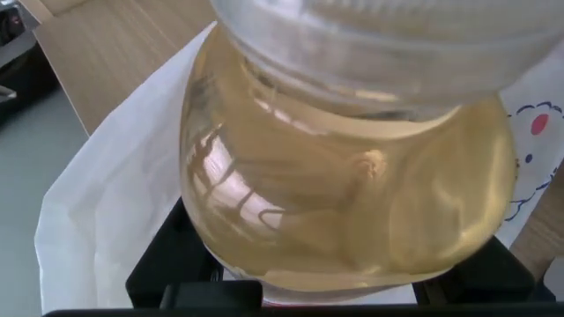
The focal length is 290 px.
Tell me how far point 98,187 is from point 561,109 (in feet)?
0.78

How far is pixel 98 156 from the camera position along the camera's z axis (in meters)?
0.14

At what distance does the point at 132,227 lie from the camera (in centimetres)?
17.6

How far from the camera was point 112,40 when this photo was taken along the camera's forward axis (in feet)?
1.15

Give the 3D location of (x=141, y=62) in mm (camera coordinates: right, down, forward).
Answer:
(-158, -108, 323)

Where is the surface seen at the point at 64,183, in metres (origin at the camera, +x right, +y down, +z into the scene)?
(-0.110, 0.013, 0.144)

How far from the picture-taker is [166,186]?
18.6 cm

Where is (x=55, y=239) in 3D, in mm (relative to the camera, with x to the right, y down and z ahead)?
(-113, 41, 142)

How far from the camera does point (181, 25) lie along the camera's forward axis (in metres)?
0.35

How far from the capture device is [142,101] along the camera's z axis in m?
0.15

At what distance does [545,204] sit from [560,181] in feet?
0.08

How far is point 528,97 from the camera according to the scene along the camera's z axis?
0.15 m

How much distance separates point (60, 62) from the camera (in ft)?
1.10

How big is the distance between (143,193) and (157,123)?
46 millimetres

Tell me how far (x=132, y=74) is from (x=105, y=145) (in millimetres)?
201

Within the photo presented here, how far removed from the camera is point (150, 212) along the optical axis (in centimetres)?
18.3
